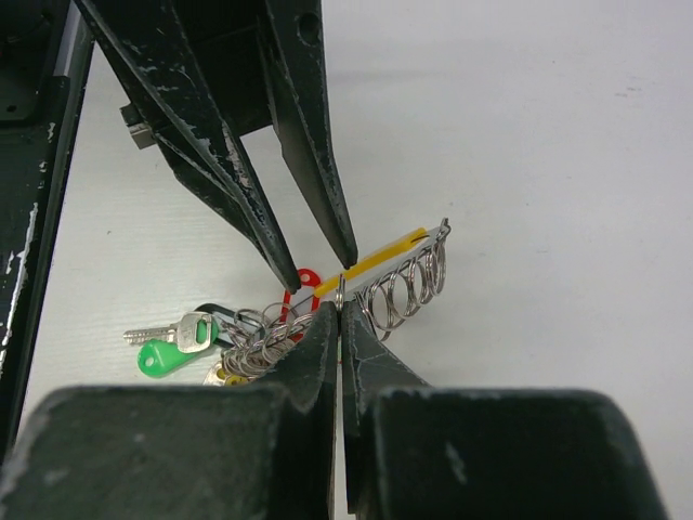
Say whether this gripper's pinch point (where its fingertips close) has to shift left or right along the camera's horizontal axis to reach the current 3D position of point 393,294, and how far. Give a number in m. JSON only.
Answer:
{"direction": "right", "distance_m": 0.032}

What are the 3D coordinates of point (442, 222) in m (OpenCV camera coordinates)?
(0.066, -0.027, 0.291)

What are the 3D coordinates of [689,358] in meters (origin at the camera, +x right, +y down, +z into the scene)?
(0.220, 0.062, 0.268)

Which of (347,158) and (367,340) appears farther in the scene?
(347,158)

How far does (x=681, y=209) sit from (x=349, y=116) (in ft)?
0.863

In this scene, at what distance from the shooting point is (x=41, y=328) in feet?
0.815

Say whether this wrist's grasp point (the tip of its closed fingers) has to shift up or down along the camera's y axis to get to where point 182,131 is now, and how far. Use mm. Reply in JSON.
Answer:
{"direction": "up", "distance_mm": 55}

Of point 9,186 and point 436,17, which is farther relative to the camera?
point 436,17

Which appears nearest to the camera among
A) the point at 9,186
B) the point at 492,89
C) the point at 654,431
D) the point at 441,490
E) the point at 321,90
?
the point at 441,490

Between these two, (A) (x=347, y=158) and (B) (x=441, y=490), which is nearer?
(B) (x=441, y=490)

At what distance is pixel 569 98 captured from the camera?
35.8cm

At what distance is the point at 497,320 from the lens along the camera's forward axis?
27.0cm

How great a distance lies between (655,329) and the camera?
0.275m

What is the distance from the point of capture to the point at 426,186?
0.309 meters

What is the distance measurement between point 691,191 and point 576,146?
9.2cm

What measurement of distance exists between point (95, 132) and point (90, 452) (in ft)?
1.126

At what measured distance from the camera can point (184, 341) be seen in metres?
0.247

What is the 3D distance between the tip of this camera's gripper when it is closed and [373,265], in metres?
0.118

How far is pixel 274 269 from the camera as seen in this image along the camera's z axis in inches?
6.06

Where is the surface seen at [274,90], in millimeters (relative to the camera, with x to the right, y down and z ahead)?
(-26, -62, 152)

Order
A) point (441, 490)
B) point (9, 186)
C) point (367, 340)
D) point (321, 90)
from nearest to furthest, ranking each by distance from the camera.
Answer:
point (441, 490) → point (367, 340) → point (321, 90) → point (9, 186)

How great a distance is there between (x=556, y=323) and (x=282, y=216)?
19.5cm

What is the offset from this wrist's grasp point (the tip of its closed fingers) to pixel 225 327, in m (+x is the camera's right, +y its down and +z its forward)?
(-0.070, 0.023, 0.103)

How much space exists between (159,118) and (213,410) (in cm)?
14.3

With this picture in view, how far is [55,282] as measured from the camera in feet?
0.856

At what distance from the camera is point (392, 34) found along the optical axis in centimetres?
37.6

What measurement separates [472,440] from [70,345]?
277 mm
